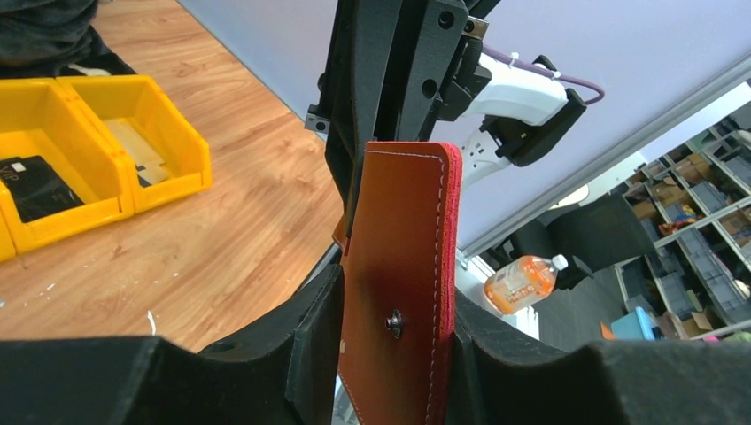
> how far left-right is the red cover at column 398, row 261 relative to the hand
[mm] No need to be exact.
right 6 millimetres
